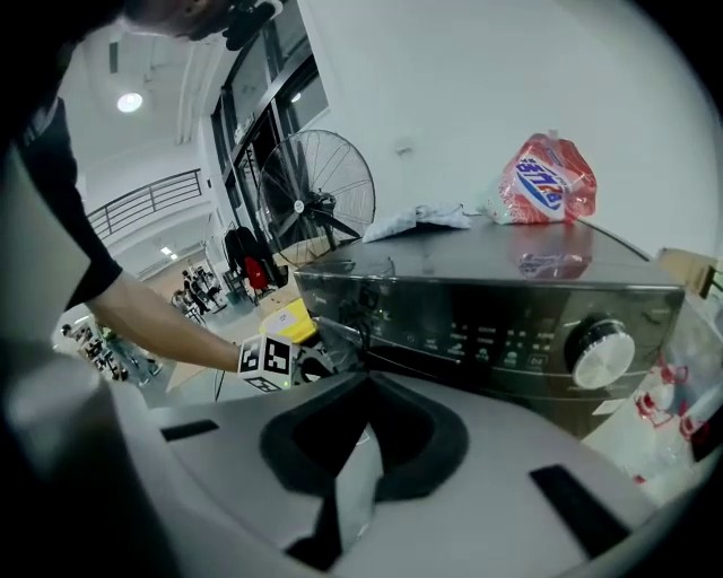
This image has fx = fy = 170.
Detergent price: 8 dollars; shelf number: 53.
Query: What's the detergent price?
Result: The detergent price is 8 dollars.
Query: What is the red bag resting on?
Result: The top of the washing machine.
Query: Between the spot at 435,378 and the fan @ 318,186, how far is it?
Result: about 40.5 inches
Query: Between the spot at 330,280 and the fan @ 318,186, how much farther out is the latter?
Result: about 23.7 inches
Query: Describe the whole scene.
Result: A dark appliance with a silver dial stands against a white wall, with a crumpled cloth and a red plastic bag on top. A person in a dark shirt reaches in from the left, wearing or holding something with black-and-white markers. Behind them are a large round fan, tall windows and a bright indoor space with a railing.
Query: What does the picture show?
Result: A wide-angle view from a gripper in front of a dark washing machine, with a red bag on top and a person's arm reaching in from the left.
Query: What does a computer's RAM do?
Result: RAM temporarily holds the data and programs a computer is currently using.
